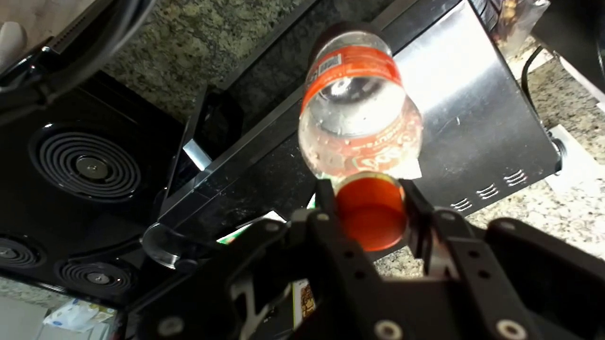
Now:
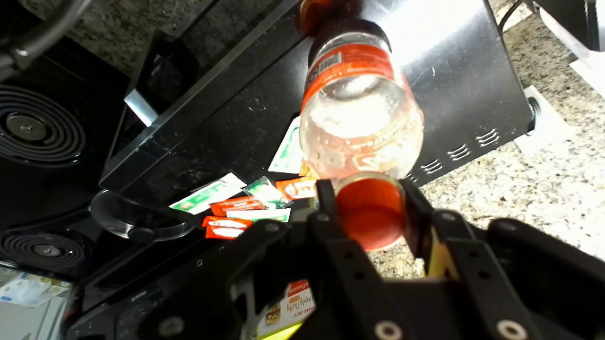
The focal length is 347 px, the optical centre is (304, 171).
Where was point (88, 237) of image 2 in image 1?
[134, 265]
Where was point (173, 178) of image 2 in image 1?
[221, 215]
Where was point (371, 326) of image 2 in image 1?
on the gripper
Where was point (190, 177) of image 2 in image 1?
[236, 215]
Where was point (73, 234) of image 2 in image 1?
[121, 263]
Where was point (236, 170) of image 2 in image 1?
[277, 208]
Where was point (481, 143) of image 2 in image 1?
[509, 183]
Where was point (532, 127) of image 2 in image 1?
[559, 168]
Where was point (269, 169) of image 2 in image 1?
[307, 207]
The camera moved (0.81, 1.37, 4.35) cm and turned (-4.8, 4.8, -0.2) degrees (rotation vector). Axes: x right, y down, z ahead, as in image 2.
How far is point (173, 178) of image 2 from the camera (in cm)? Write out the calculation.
In image 1: (221, 215)
Lens distortion: small
With the camera's turn undone = (221, 215) rotated by (4.8, -4.8, 0.2) degrees = (190, 186)
Parallax in x = 190 - 173 = 17 px
Pixels from centre = 190 - 304 = -114 px
Depth = (focal length * move right - pixels from centre * move ahead) / parallax = (347 * 0.81 - (-114) * 4.35) / 17 = (281.07 - (-495.9)) / 17 = 776.97 / 17 = 45.7 cm
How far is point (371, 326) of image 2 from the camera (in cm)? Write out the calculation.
In image 1: it moves with the camera, so can't triangulate
Depth by eye: about 7.0 cm
